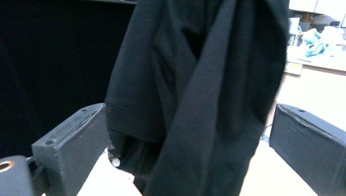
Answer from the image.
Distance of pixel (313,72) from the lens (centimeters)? Pixel (313,72) sits about 132.3 centimeters away.
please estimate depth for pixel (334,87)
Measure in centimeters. Somewhere near 124.7 centimeters.
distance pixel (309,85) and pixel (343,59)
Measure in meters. Around 0.255 meters.
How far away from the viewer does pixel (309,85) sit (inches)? 53.6 inches from the camera.
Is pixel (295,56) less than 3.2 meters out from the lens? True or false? True.
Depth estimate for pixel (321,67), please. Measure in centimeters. 127.8 centimeters or so.
